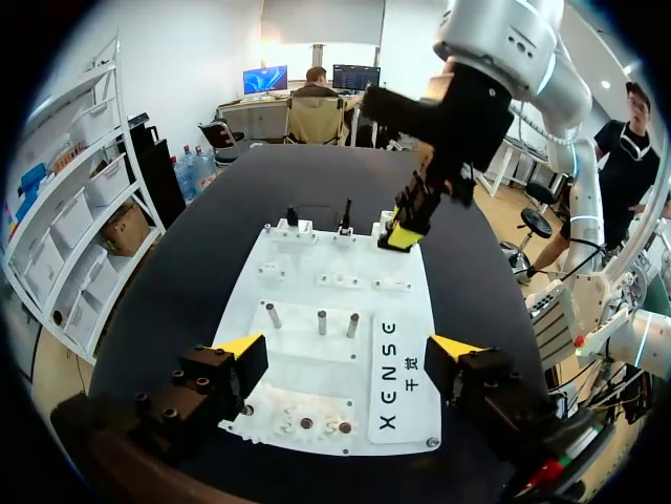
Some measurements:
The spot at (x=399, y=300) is 0.0 cm above the work surface.
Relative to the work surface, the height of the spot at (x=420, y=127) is 20.4 cm.
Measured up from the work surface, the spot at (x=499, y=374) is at 16.0 cm.
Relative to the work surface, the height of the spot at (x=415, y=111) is 21.5 cm.
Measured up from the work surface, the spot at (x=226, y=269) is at 0.0 cm.
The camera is 22.9 cm above the work surface.
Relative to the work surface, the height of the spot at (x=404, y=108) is 21.5 cm.
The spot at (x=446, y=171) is 17.4 cm above the work surface.
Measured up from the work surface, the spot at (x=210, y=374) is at 15.3 cm.
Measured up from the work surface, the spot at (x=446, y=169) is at 17.6 cm.
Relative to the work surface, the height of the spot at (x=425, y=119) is 21.1 cm.
